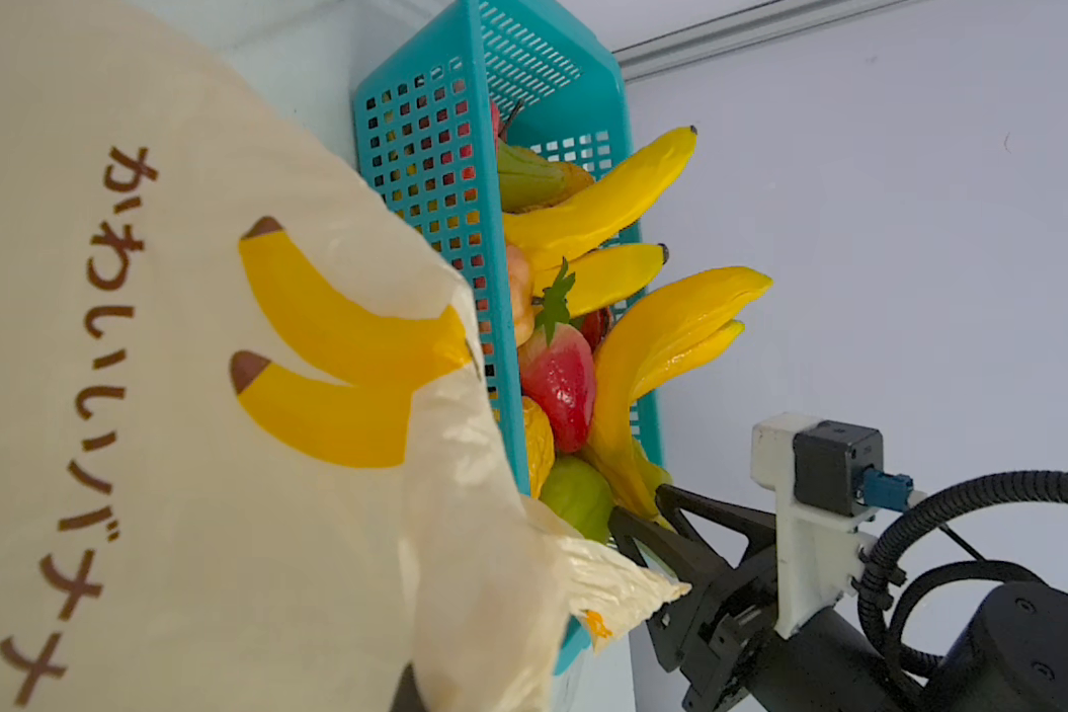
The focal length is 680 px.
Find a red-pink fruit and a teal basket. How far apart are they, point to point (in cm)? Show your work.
Red-pink fruit: pixel (555, 362), depth ≈ 38.9 cm
Teal basket: pixel (507, 50), depth ≈ 44.0 cm
Offset across the image ≈ 18.5 cm
Depth offset = 44.0 - 38.9 = 5.1 cm
Distance = √(offset across the image² + depth offset²) = √(18.5² + 5.1²) = 19.2 cm
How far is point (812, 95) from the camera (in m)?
0.717
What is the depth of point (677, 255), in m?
0.790
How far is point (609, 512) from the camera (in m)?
0.417
